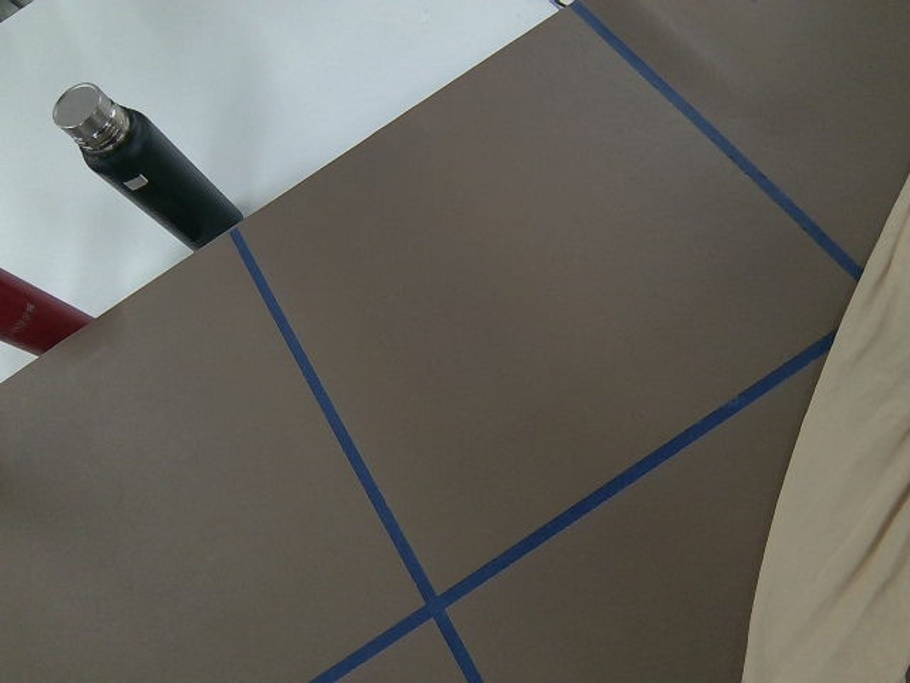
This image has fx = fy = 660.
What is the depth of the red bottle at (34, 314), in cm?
64.9
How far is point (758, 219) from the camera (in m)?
0.532
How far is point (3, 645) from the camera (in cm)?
55.0
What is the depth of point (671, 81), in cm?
59.3
